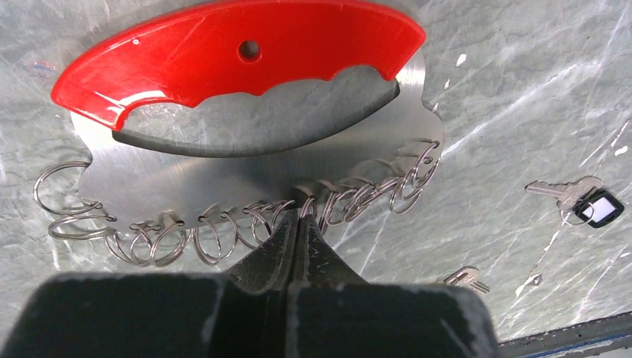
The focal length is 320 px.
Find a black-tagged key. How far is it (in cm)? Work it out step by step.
Pixel: (598, 208)
Edges: (586, 221), (612, 195)
Apparent size = sqrt((612 - 586)**2 + (221 - 195)**2) = 37 px
Physical size ~ 2.4 cm
Depth = focal length * physical size / apparent size = 320 * 2.4 / 37 = 20.8 cm
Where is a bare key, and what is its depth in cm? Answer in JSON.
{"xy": [461, 276], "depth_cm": 23.1}
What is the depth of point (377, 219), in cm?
17.4
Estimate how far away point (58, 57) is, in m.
0.097
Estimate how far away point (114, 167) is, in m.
0.123
